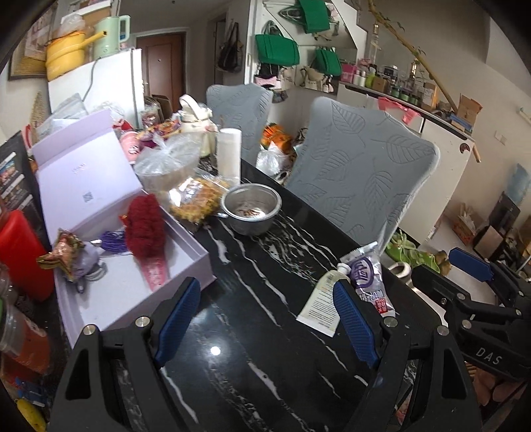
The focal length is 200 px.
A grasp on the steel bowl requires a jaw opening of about 0.097 meters.
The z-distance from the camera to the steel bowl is 0.376 meters.
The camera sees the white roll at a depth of 0.379 meters.
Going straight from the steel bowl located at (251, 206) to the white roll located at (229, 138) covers 0.145 meters.
